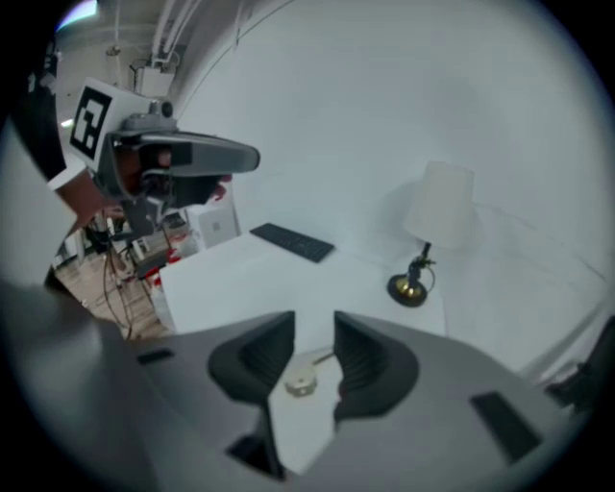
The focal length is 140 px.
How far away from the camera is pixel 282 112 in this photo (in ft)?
1.73

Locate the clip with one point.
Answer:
(299,384)

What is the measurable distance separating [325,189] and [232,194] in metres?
0.84

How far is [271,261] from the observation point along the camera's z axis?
1.792 feet

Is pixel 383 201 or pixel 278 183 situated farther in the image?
pixel 278 183

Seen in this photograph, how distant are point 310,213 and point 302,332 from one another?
48.3cm

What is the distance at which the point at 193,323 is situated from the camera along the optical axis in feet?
0.92

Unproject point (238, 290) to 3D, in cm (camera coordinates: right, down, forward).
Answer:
(-22.0, 15.1, 40.3)

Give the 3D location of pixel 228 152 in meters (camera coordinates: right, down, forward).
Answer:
(-0.068, -0.074, 0.099)

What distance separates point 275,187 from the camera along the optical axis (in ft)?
2.37

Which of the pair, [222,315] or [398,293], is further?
[398,293]

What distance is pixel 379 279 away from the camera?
1.530 feet

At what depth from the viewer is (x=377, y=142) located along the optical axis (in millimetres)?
385

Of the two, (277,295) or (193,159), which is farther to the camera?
(277,295)

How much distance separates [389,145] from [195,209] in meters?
1.27

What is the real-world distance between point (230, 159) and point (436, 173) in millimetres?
380

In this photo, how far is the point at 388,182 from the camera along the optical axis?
0.41 m

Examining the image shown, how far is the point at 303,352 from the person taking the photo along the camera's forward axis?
260mm
